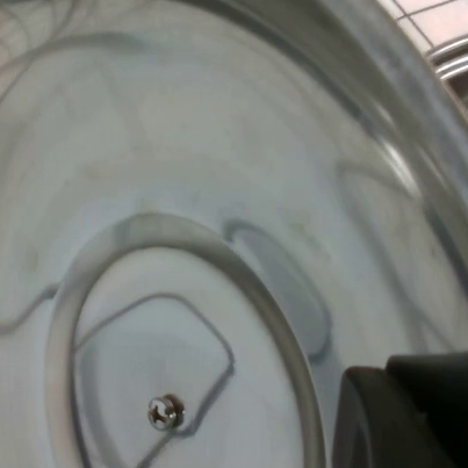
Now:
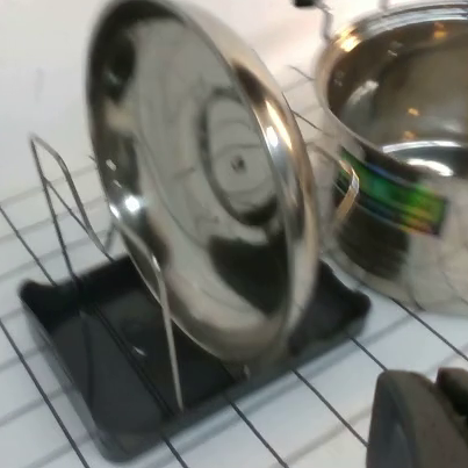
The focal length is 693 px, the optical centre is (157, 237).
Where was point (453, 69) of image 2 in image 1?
out of view
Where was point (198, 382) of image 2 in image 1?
out of view
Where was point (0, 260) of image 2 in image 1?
out of view
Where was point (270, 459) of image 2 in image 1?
out of view
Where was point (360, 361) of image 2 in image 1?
out of view
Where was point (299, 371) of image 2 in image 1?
out of view
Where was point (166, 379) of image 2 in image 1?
out of view
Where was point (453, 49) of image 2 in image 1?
out of view
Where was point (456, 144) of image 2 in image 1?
out of view
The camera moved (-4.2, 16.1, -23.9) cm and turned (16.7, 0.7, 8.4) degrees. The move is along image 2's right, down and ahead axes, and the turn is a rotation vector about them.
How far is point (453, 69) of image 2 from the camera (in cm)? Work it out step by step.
Match in image 1: out of view, so can't triangulate
Depth by eye ≈ 55.3 cm
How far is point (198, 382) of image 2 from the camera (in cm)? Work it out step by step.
Match in image 1: out of view, so can't triangulate
Depth by eye ≈ 44.8 cm
